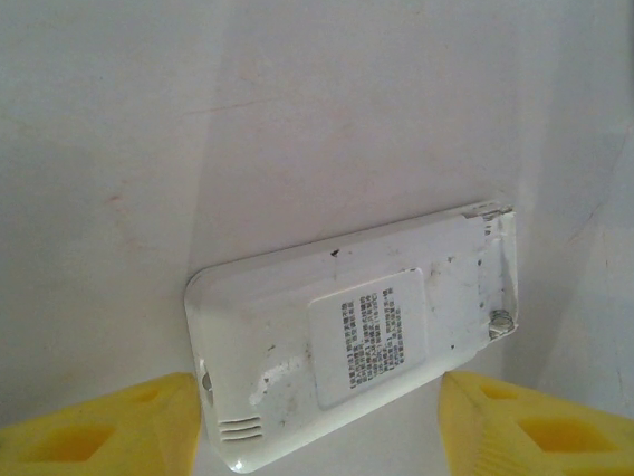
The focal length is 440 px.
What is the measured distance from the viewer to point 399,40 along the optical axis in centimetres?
14.3

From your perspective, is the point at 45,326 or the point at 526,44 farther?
the point at 526,44

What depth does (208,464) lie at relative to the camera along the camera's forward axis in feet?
0.39

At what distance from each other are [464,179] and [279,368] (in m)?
0.10

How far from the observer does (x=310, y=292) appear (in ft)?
0.36

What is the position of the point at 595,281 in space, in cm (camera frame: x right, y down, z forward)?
(14.8, 2.3, 23.4)

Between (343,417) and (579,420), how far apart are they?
6.6 centimetres

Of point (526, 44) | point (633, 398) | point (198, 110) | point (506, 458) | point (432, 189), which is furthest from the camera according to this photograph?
point (633, 398)

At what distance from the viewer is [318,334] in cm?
11.3

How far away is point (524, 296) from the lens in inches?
7.76

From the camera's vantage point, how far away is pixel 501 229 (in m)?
0.16

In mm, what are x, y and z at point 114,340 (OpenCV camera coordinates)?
(-48, 24, 103)

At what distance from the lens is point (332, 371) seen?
0.383 feet

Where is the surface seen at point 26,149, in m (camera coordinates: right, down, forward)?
(-0.061, -0.019, 0.090)

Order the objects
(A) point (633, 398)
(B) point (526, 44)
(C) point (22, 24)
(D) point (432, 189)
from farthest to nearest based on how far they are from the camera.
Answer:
(A) point (633, 398)
(B) point (526, 44)
(D) point (432, 189)
(C) point (22, 24)

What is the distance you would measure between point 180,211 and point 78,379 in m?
0.04

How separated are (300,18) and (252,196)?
5.2 centimetres

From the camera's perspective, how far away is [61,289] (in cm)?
9.6

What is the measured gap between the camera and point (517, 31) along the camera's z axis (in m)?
0.18

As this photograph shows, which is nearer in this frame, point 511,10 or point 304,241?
point 304,241

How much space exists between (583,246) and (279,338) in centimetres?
18.7

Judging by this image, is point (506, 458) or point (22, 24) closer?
point (506, 458)

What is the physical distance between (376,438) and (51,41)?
15.0 centimetres
